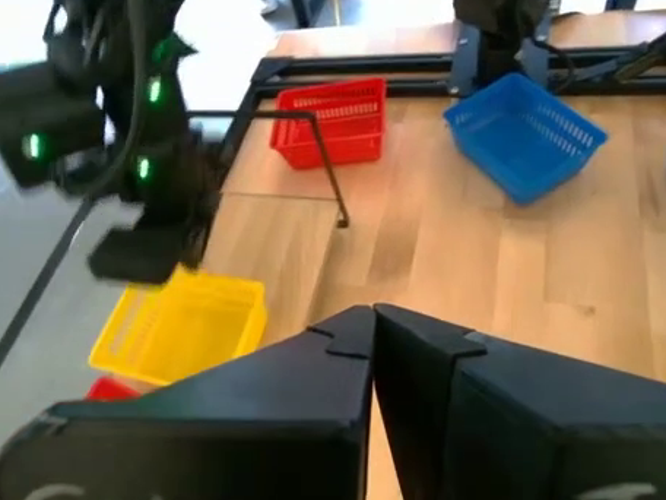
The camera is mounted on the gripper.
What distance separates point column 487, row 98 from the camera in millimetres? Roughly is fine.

604 mm

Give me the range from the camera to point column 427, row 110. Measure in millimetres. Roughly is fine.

685 mm

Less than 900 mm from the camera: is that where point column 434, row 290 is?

Yes

